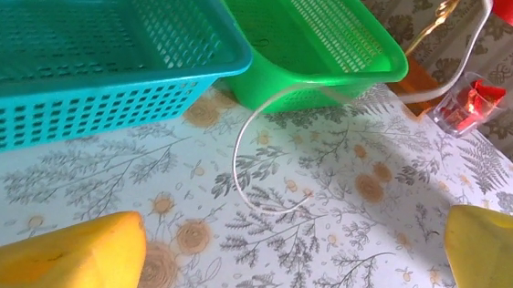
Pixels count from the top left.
Operator: Is the robot's gripper left of the holey teal basket located at (113, 33) in this frame? Answer in JSON.
Robot: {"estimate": false}
Operator: In relation to the holey teal basket located at (113, 33), is the floral table cloth located at (382, 176) right or left in the image? Answer in JSON.
Robot: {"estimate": "right"}
Operator: Would the fingertips stop short of being level with the floral table cloth located at (382, 176) if the gripper moved 50 centimetres the way it points? Answer in JSON.
Robot: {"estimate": false}
Operator: Which direction on screen, down or up, brings the floral table cloth located at (382, 176) to the holey teal basket located at (113, 33)? Answer in JSON.
Robot: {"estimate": "up"}
